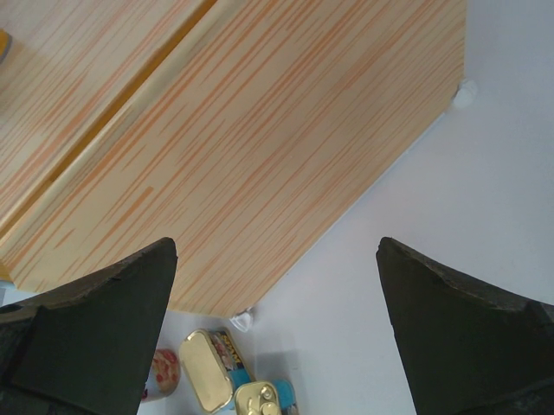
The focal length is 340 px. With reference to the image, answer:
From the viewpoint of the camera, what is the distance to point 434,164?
16.13 inches

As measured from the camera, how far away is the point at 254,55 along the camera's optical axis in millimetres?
210

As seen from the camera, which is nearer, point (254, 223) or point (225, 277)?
point (254, 223)

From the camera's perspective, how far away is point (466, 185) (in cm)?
38.7

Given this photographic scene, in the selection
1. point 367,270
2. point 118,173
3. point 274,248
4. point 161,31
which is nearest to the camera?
point 161,31

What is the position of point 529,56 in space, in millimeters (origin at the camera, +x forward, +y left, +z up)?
(403, -301, 182)

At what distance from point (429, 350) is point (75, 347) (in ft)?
0.31

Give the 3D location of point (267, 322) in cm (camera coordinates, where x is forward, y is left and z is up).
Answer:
(43.9, 1.7, -15.1)

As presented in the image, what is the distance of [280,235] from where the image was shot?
1.210 feet

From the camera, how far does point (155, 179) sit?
223mm

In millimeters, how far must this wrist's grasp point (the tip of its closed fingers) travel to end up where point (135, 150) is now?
112

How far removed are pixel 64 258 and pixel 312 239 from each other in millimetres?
274

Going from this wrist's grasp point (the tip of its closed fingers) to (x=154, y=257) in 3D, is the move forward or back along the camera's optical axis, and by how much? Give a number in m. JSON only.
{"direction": "back", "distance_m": 0.026}

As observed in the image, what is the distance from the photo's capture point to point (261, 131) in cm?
25.5

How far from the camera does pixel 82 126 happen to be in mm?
182

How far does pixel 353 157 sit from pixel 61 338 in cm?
32.4

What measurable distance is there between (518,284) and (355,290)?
166mm

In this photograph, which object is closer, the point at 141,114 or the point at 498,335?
the point at 498,335

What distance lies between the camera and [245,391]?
37.3 centimetres

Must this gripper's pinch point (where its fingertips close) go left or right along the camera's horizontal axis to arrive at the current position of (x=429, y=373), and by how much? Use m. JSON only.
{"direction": "right", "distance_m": 0.046}

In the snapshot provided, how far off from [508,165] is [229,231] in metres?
0.32

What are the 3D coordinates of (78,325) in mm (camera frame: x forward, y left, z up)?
(76, 46, -27)

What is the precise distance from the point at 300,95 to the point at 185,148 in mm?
96

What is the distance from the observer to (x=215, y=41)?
19.1 cm

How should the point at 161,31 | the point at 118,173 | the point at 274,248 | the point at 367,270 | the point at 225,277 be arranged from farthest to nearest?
the point at 367,270, the point at 274,248, the point at 225,277, the point at 118,173, the point at 161,31

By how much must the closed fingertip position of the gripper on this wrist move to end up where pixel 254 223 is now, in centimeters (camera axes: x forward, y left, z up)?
(17.3, 2.3, 0.1)

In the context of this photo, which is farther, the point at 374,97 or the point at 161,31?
the point at 374,97
